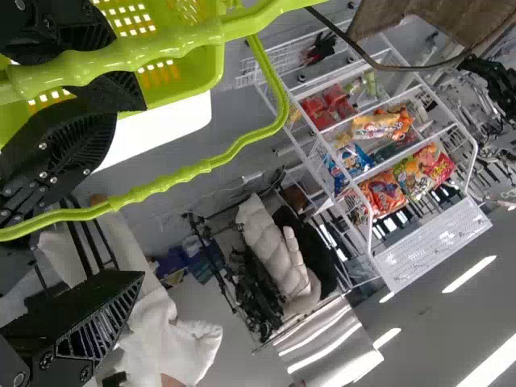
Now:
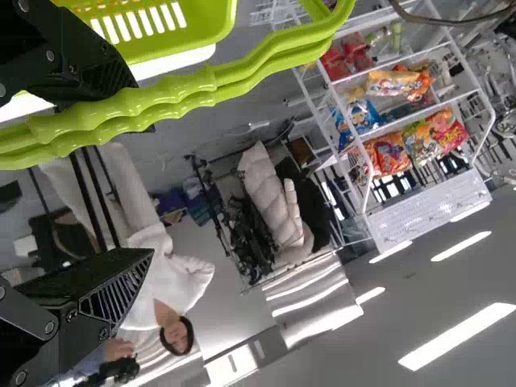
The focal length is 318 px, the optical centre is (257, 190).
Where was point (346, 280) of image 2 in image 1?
[359, 325]
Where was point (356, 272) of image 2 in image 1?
[368, 314]
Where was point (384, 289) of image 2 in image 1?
[400, 329]
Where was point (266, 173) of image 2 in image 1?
[264, 224]
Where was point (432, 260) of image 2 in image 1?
[443, 292]
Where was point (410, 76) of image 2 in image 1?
[392, 118]
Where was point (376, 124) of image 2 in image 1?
[367, 165]
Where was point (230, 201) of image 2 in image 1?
[232, 255]
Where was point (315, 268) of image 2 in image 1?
[325, 315]
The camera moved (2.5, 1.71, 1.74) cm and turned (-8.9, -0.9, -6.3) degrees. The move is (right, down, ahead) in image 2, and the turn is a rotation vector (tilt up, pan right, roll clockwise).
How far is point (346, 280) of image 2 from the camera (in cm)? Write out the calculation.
In image 1: (359, 325)
Lens distortion: small
With the camera's turn undone = (359, 325) rotated by (8.9, 0.9, 6.3) degrees = (347, 280)
Shift in x = 347 - 346 = 1 px, too small to triangulate
Depth by eye ~ 380.5 cm
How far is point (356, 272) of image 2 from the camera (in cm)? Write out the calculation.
In image 1: (368, 314)
Lens distortion: small
With the camera's turn undone = (368, 314) rotated by (8.9, 0.9, 6.3) degrees = (357, 271)
Shift in x = 357 - 356 = 1 px, too small to triangulate
Depth by eye ~ 735.9 cm
